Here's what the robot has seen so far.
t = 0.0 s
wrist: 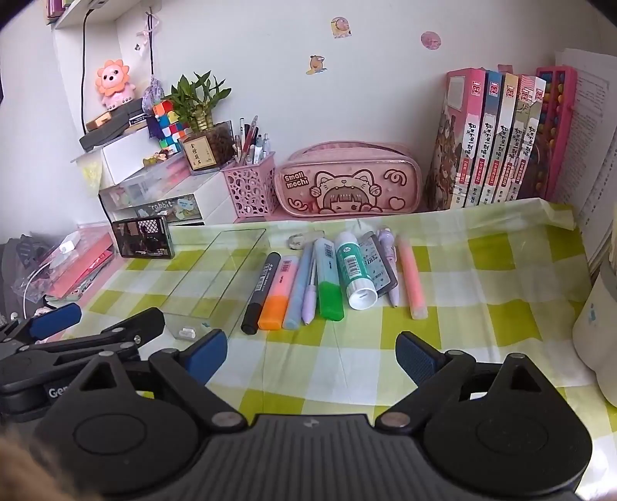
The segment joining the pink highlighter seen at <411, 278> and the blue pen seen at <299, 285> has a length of 12.3 cm.
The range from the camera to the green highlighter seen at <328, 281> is 30.7 cm.
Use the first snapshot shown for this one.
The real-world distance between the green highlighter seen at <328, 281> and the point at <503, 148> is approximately 25.3 cm.
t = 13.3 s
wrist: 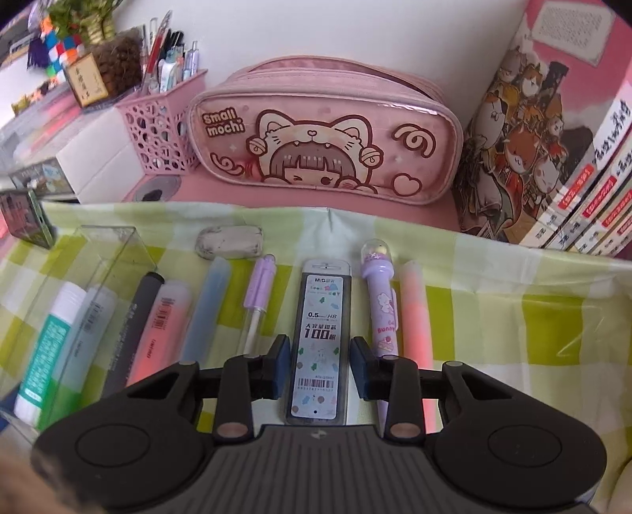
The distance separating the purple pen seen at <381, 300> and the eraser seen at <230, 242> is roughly 11.6 cm.
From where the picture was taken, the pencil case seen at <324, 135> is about 20.1 cm away.
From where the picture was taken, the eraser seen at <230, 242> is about 20.9 cm away.
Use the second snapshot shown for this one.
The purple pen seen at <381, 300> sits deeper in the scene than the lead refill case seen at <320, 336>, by 2.8 cm.
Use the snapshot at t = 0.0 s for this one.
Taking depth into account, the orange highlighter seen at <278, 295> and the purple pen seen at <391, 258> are 13.7 cm apart.
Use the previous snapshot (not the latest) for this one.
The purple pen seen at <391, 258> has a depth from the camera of 32.8 cm.
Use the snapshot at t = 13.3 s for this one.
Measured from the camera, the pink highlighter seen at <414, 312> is 16.9 cm away.
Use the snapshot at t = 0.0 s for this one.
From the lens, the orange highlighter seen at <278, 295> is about 31.4 cm away.
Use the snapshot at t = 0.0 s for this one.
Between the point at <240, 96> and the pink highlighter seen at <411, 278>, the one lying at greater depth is the point at <240, 96>.
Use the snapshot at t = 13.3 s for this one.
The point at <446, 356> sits 16.4 cm from the camera.
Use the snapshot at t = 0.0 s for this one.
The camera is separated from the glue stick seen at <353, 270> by 30.2 cm.
